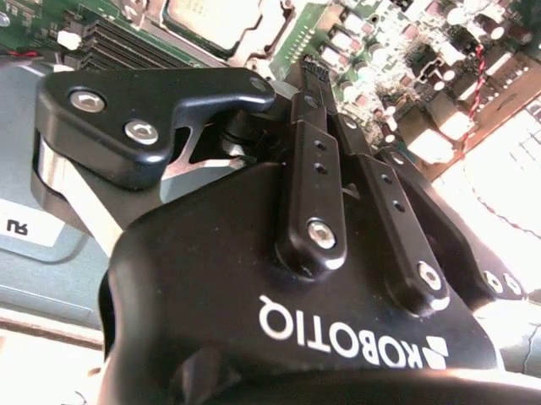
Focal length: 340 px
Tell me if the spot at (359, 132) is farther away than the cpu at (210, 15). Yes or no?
no
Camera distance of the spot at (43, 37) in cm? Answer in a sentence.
Seen from the camera, the spot at (43, 37) lies at a depth of 19.1 cm.
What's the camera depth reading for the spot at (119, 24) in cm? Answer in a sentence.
The spot at (119, 24) lies at roughly 18.5 cm from the camera.
